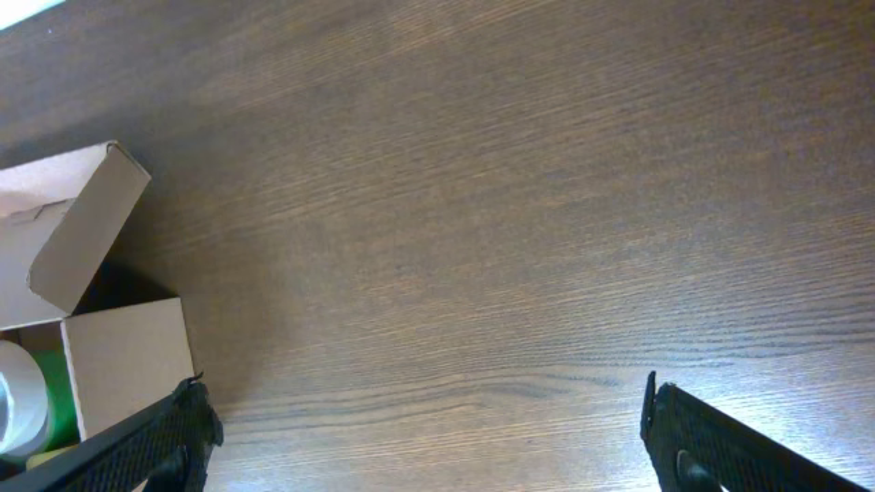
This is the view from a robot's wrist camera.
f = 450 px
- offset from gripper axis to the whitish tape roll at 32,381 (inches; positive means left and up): (12.5, -6.7)
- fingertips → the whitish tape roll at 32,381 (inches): 16.1
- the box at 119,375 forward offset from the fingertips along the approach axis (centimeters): 17.1
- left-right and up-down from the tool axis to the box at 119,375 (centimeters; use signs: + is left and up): (22.3, -14.2)
